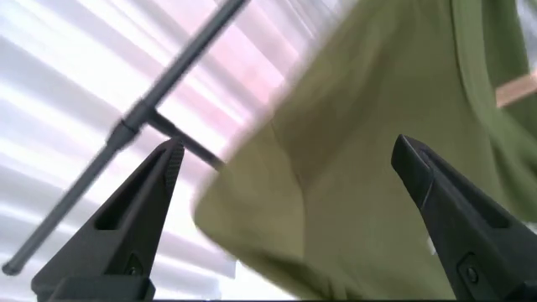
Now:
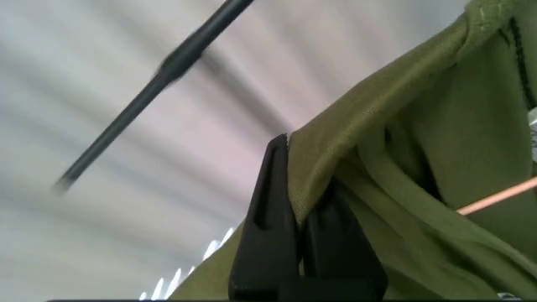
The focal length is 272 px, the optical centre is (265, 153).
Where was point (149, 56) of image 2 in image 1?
[100, 126]
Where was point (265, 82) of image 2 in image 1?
[220, 135]
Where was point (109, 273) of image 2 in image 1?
out of view
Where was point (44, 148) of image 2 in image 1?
out of view
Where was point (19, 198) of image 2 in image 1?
out of view
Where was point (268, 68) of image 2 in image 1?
[220, 121]
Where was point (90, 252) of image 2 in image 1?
out of view
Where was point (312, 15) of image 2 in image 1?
[253, 70]
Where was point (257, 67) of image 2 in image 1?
[209, 122]
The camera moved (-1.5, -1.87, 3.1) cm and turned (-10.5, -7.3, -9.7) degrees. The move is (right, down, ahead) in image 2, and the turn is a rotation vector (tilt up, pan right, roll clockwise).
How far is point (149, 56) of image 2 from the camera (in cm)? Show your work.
Match in image 1: (100, 126)
Lens distortion: small
With the camera's turn undone = (100, 126) rotated by (10.5, 7.3, 9.7) degrees = (149, 53)
Parallax in y = 53 - 56 = -3 px, too small to triangulate
Depth by eye ≈ 101.6 cm
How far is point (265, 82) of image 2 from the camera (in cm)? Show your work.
Match in image 1: (220, 135)
Lens distortion: small
With the camera's turn undone = (220, 135) rotated by (10.5, 7.3, 9.7) degrees = (262, 80)
Parallax in x = 262 - 265 = -3 px, too small to triangulate
Depth by eye ≈ 120.9 cm
